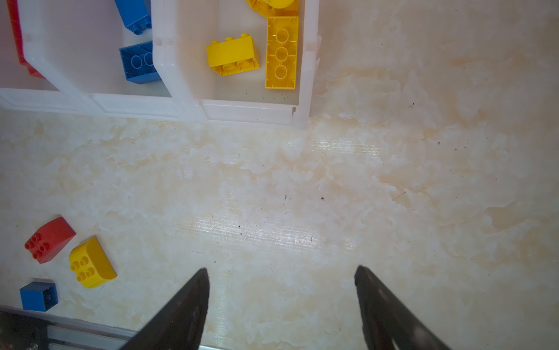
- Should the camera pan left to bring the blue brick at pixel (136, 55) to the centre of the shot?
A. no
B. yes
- B
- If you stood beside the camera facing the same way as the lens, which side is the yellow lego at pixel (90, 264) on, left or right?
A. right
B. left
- B
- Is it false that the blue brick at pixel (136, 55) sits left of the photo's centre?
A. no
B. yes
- A
